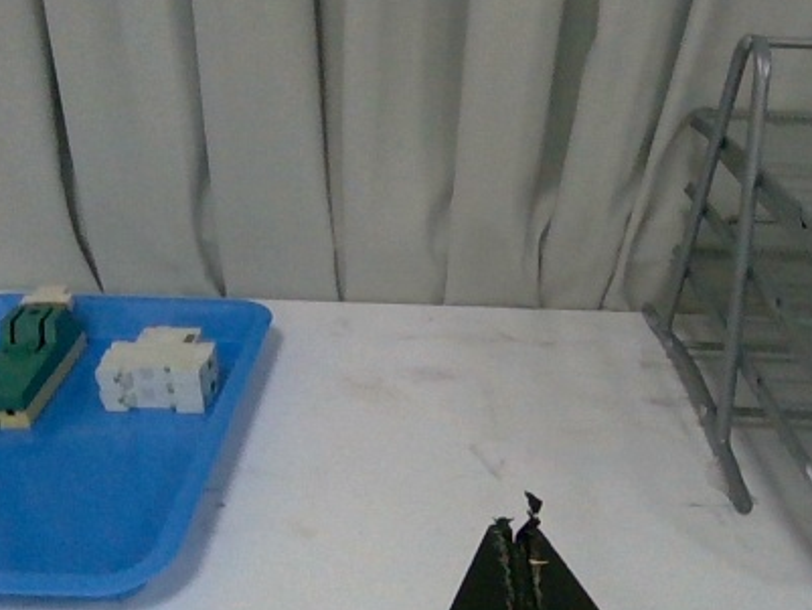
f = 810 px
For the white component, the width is 8.4 centimeters.
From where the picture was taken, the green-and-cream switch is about 58.8 centimeters away.
